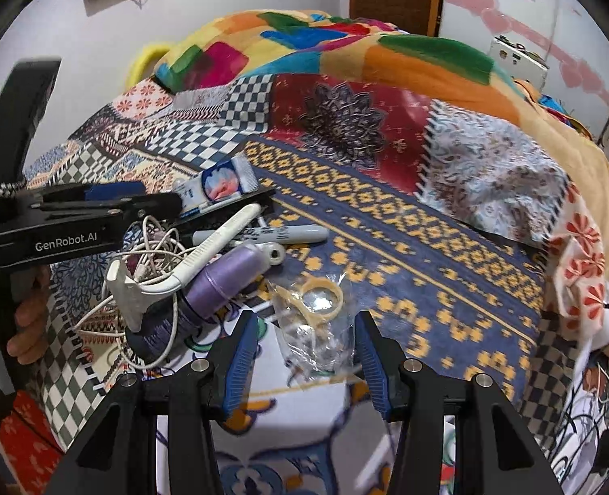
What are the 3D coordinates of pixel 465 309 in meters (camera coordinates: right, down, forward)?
(0.096, 0.036, 0.123)

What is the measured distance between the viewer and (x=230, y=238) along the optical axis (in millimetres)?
137

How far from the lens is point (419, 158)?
21.7 cm

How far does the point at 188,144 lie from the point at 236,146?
6.2cm

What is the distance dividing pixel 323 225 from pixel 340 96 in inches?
6.97

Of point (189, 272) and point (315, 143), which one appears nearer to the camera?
point (189, 272)

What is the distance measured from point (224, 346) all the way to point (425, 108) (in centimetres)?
26.1

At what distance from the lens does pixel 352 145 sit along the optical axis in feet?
0.840

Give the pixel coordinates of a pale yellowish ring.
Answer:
[323, 296]

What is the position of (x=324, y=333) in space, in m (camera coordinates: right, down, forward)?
(0.011, 0.044, 0.123)

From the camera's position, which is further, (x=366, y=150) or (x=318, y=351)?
(x=366, y=150)

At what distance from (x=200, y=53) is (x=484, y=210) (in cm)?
60.4

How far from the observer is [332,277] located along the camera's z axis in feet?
0.456

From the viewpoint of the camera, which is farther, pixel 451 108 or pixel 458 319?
pixel 451 108

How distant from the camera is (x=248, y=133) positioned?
222 mm

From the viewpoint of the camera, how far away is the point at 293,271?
0.142 metres

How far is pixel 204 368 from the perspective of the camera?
6.9 cm

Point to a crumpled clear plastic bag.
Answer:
(315, 333)

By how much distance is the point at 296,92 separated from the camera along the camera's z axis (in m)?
0.263
